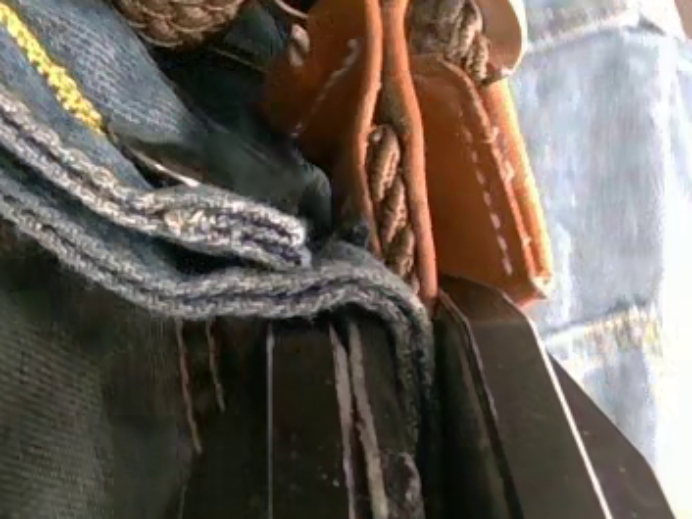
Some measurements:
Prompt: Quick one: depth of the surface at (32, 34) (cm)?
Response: 7.5

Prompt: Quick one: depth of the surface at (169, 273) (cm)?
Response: 7.1

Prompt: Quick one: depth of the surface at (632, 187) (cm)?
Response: 25.4

